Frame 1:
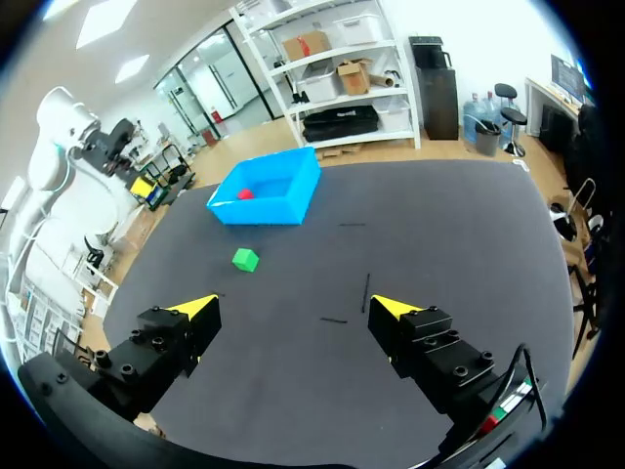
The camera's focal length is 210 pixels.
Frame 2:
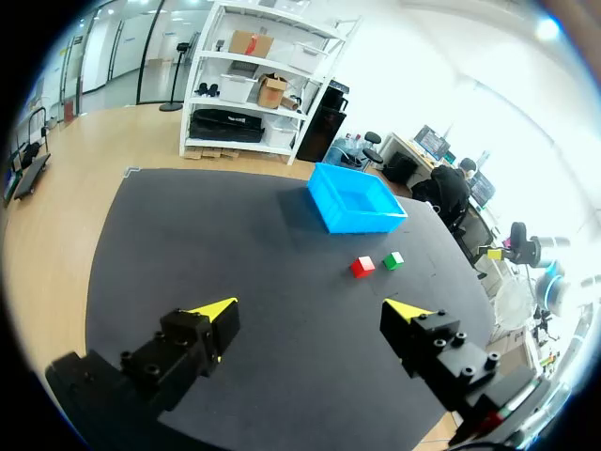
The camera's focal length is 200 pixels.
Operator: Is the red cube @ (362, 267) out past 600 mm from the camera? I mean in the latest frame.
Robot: no
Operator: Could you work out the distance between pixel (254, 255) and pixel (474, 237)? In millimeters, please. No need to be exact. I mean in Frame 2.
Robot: About 2278 mm.
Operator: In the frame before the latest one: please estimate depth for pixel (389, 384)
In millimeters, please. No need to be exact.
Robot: Around 169 mm.
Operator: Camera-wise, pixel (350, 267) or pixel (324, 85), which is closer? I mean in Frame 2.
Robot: Pixel (350, 267) is closer.
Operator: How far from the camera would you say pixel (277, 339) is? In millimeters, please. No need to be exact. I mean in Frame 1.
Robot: The camera is 260 mm from pixel (277, 339).
